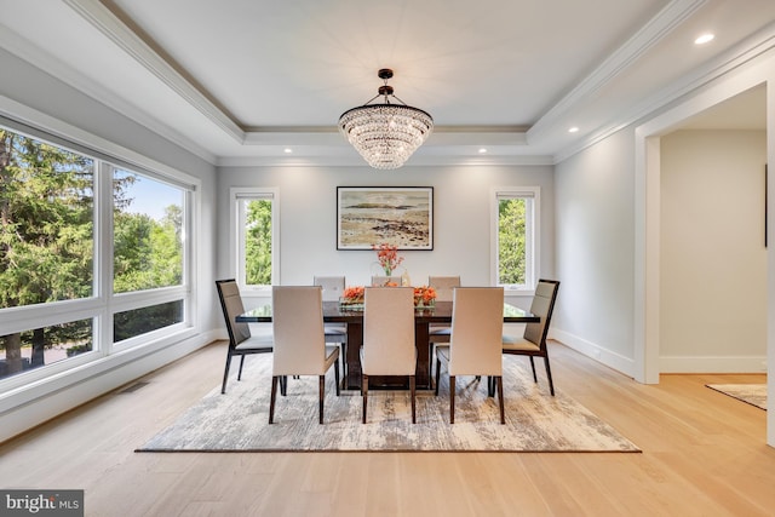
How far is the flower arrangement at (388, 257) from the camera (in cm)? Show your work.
Edges: (376, 245), (391, 275)
Physical span ≈ 30.8 cm
Span in the image = √((391 - 376)² + (275 - 245)²) = 34 px
Focal length ≈ 360 px
Distance = focal length · physical span / span in the image = 360 · 30.8 / 34 = 326.1 cm
